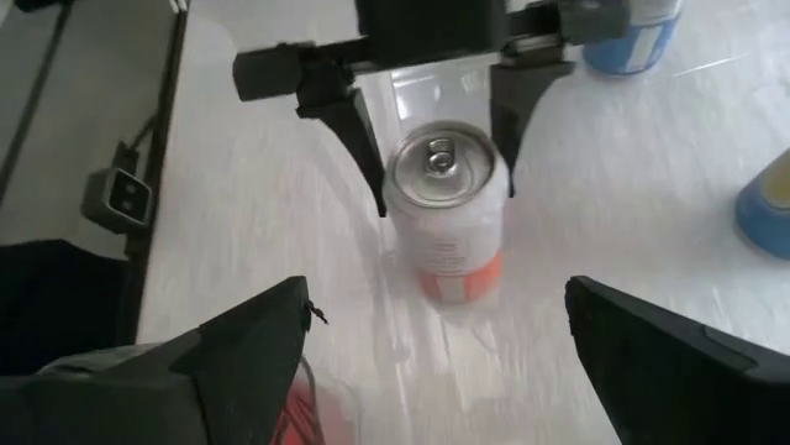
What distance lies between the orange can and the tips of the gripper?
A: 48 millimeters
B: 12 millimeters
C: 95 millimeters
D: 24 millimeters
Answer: C
